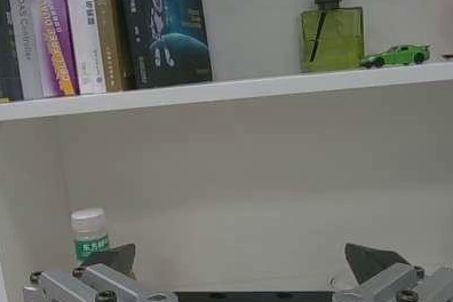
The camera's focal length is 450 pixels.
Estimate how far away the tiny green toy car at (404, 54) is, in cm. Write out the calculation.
Actual size ≈ 7.8 cm
Edges: (363, 58), (430, 53)
Size in the image = √((430 − 363)² + (58 − 53)²) = 67 px
Depth = focal length × actual size / size in the image = 450 × 7.8 / 67 = 52.4 cm
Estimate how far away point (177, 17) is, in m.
0.60
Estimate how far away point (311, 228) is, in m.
0.75
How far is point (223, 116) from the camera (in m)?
0.72
